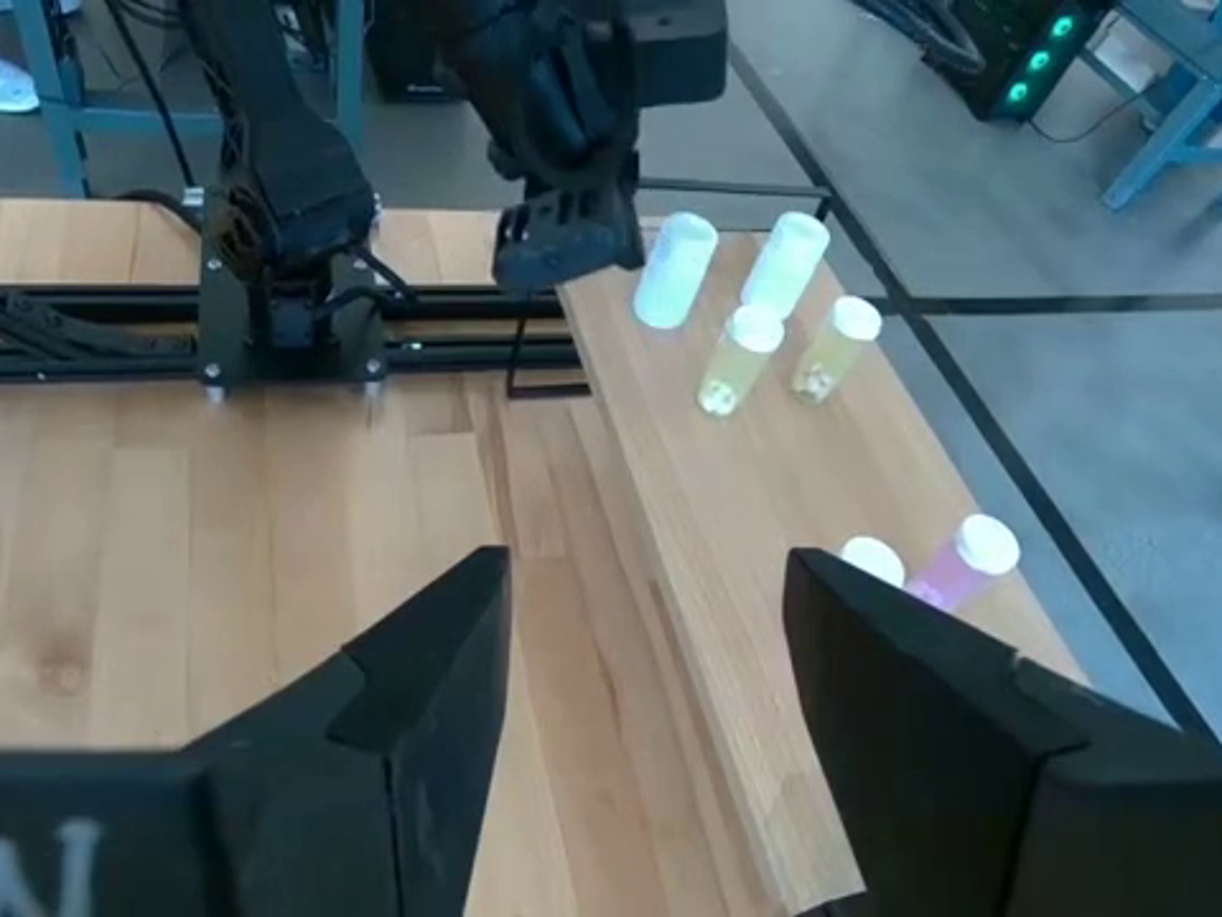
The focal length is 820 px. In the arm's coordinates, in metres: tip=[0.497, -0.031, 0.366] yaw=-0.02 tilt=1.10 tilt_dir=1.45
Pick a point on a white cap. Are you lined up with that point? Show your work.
White cap: pixel (989, 548)
Going straight down, the gripper lands: below the picture
Error right in the picture ≈ 0.209 m
Error up in the picture ≈ 0.147 m
Picture right, in the arm's axes = (cos(yaw), sin(yaw)) = (cos(-0.02), sin(-0.02)) = (1.000, -0.020)
Picture up, in the arm's axes = (-sin(yaw), cos(yaw)) = (0.020, 1.000)
Move = error right × picture right + error up × picture up = 0.209 × (1.000, -0.020) + 0.147 × (0.020, 1.000) = (0.212, 0.143) m
Goal = tip + move = (0.497, -0.031) + (0.212, 0.143) = (0.709, 0.112) m
Distance to move = √(0.212² + 0.143²) = 0.256 m
Lined up (within 0.02 m)? 0.256 ≥ 0.02, so no
